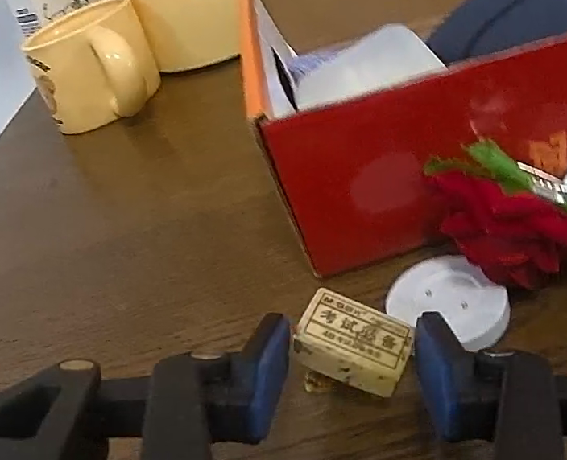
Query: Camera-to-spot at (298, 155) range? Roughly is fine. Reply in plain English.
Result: About 0.20 meters from the camera.
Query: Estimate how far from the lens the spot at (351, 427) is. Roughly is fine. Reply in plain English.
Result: Depth: 0.18 meters.
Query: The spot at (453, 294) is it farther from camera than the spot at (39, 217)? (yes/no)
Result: no
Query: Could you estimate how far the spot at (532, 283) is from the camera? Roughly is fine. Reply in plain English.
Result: About 0.18 meters from the camera.
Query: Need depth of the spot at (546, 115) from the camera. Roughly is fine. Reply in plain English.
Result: The depth is 0.19 meters.
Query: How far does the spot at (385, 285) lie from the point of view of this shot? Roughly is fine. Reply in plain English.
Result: 0.22 meters, roughly.
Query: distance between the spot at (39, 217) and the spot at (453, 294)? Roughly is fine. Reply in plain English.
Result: Approximately 0.27 meters.
